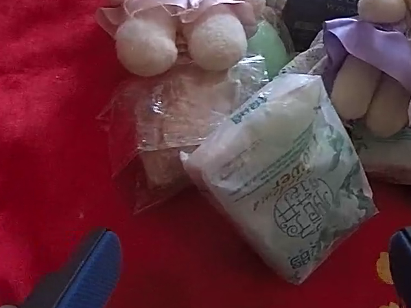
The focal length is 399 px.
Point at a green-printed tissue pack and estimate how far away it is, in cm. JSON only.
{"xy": [289, 177], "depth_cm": 13.8}
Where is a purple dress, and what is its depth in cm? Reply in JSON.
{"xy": [399, 35], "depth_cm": 16.5}
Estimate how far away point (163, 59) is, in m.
0.144
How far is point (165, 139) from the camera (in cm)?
14.4
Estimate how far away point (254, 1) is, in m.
0.173
